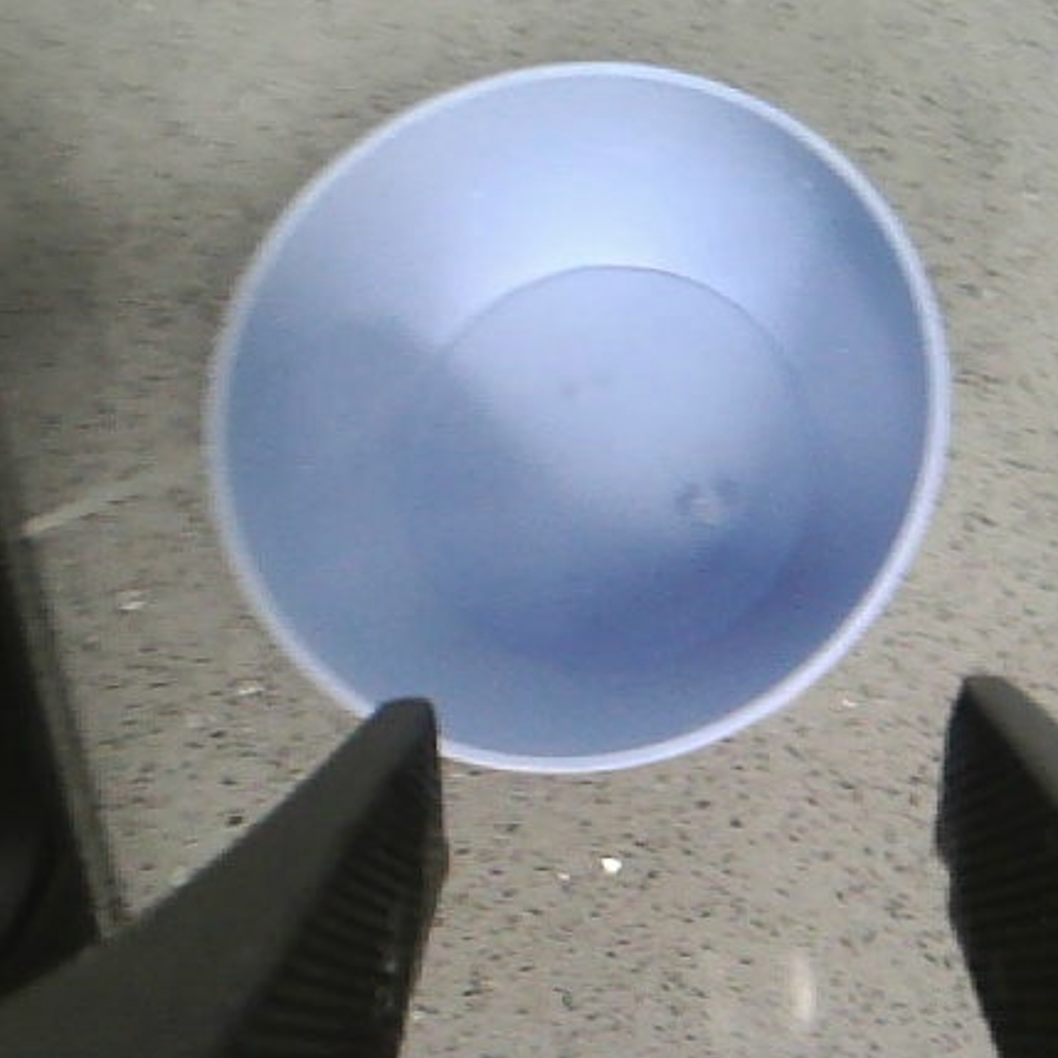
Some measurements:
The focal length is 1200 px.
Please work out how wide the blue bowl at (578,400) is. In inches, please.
About 5.9 inches.
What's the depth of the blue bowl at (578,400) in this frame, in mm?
319 millimeters.
